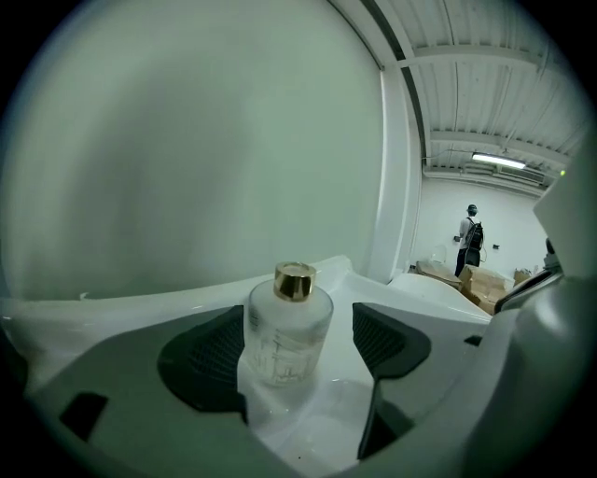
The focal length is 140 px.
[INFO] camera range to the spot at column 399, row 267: 165.2 centimetres
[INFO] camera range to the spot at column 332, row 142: 42.9 centimetres
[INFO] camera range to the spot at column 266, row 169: 28.6 centimetres
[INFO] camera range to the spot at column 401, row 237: 90.4 centimetres
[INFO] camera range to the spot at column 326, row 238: 50.5 centimetres
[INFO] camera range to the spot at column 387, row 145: 85.0 centimetres
